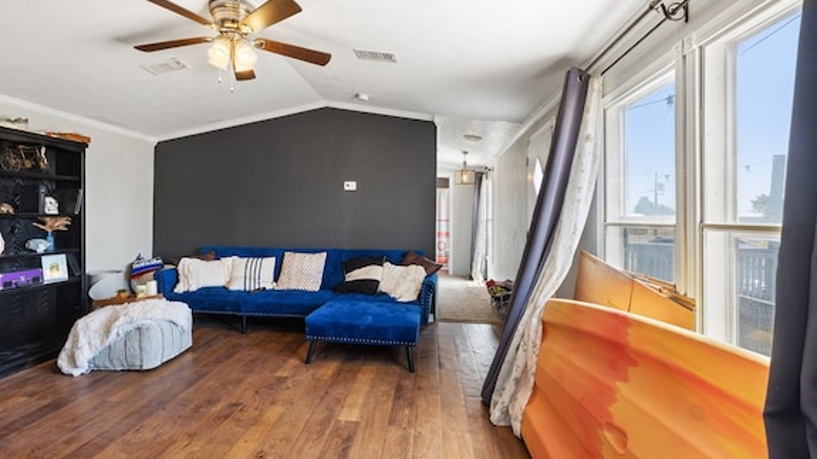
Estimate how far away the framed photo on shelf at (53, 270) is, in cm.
374.1
